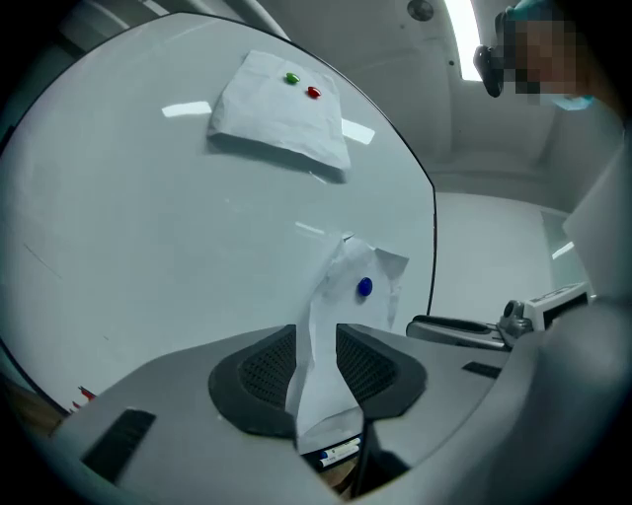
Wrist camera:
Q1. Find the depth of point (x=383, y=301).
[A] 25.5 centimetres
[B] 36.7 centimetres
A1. [A] 25.5 centimetres

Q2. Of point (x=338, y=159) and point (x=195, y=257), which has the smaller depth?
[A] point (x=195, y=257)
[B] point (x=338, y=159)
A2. [A] point (x=195, y=257)

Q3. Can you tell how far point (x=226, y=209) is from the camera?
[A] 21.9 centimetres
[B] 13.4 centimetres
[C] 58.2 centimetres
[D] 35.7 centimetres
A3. [B] 13.4 centimetres

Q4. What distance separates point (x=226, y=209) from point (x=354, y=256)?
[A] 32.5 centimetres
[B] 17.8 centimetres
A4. [B] 17.8 centimetres

